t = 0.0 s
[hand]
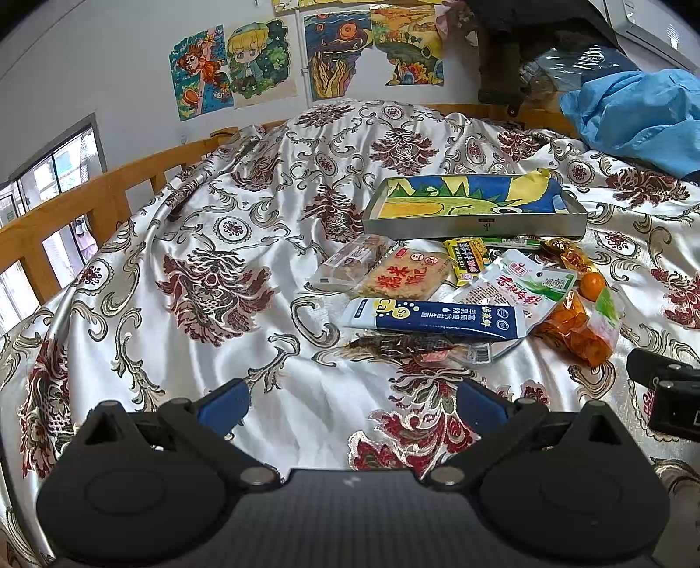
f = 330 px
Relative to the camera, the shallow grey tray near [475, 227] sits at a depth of 439 millimeters.
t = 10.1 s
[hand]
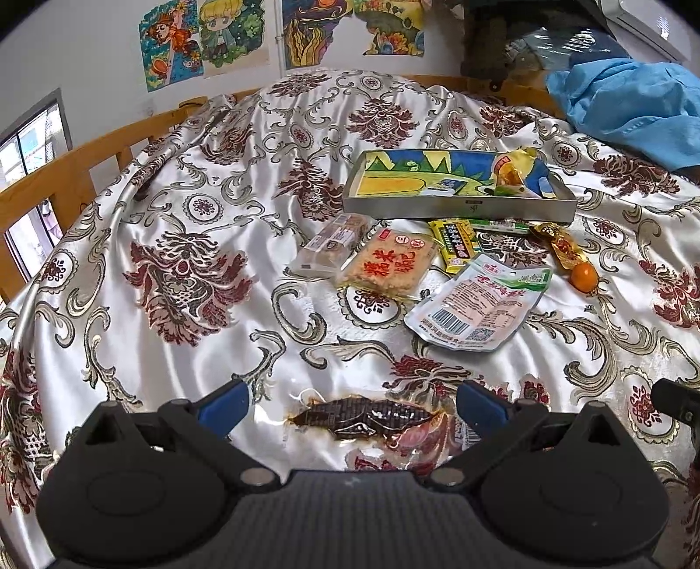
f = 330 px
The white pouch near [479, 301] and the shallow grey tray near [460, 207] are 181 millimeters apart.
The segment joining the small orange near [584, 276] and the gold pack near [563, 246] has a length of 66 millimeters.
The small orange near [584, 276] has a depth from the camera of 297 millimeters.
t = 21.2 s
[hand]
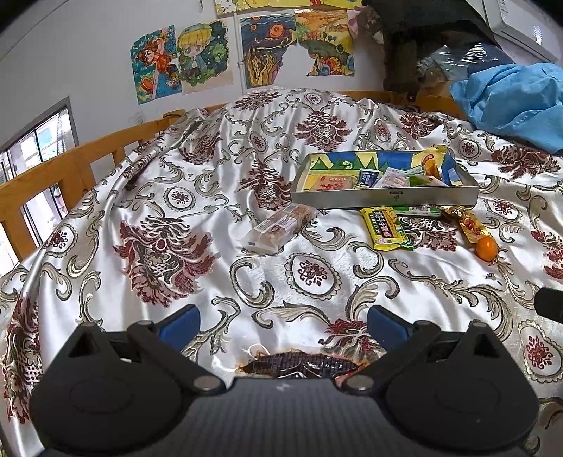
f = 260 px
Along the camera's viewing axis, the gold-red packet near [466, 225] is 330 millimeters out.
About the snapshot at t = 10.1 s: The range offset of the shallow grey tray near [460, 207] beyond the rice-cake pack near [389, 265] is 85 millimeters.
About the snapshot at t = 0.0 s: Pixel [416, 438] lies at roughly 195 millimeters from the camera.
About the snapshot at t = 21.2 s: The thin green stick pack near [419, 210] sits 393 millimeters from the camera.
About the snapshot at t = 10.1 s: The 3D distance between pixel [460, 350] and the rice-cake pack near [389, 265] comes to 121 millimeters.
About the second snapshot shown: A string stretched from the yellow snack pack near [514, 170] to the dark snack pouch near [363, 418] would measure 438 millimeters.
